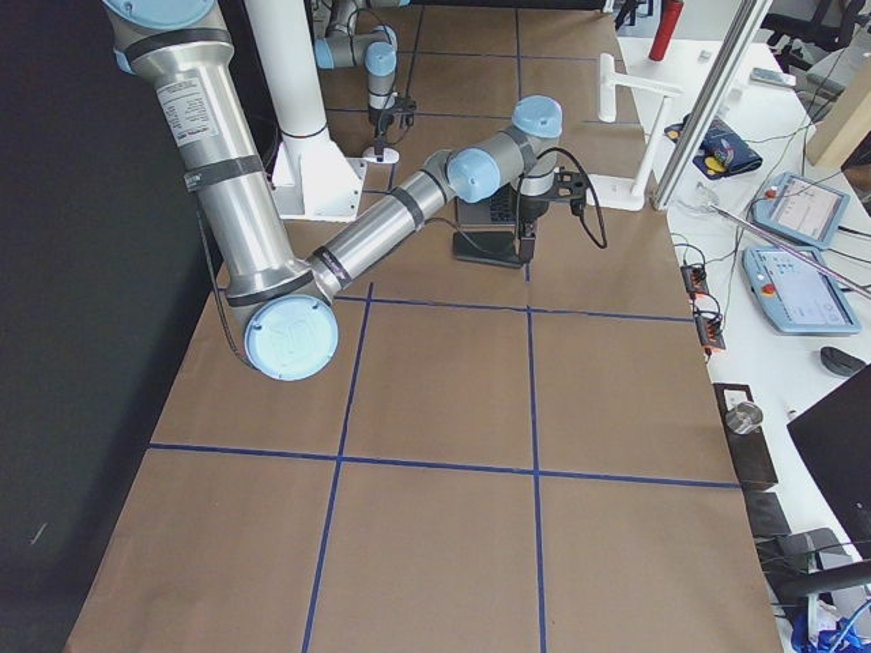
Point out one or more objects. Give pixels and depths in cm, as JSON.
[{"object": "black mouse on desk", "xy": [840, 362], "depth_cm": 124.9}, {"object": "metal reacher grabber stick", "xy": [704, 199], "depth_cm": 161.8}, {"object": "small metal cup", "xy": [745, 416], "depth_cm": 108.2}, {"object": "red cylinder bottle", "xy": [668, 22], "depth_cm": 200.9}, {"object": "aluminium frame post", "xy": [745, 22], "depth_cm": 102.1}, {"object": "blue space pattern pouch", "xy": [721, 153], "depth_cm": 171.5}]
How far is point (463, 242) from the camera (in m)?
1.351
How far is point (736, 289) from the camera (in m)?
1.405
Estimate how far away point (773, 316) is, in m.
1.326
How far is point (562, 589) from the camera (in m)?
0.889
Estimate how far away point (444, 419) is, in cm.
107.1
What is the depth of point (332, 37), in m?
1.358
